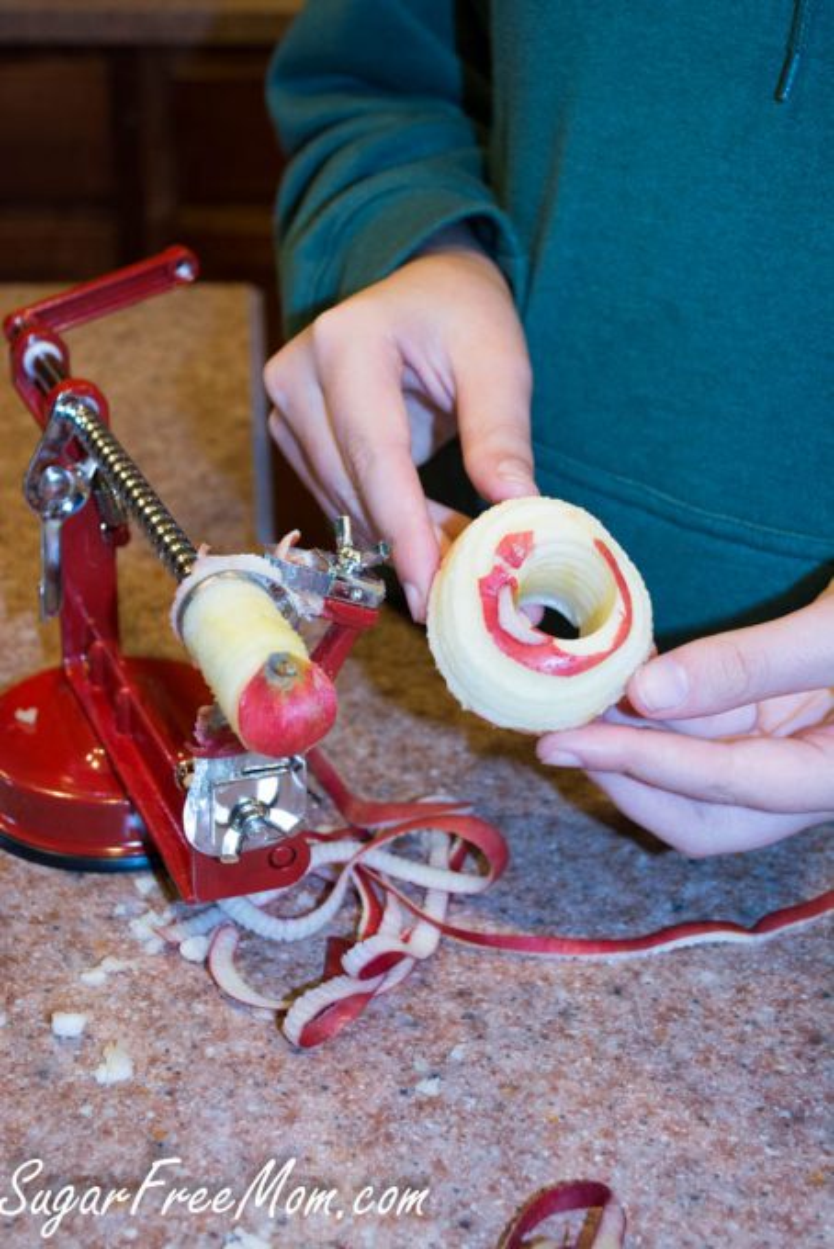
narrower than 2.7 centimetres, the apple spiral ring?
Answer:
no
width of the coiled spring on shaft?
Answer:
Roughly 1.0 centimetres.
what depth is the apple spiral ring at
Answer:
Looks like 68.9 centimetres.
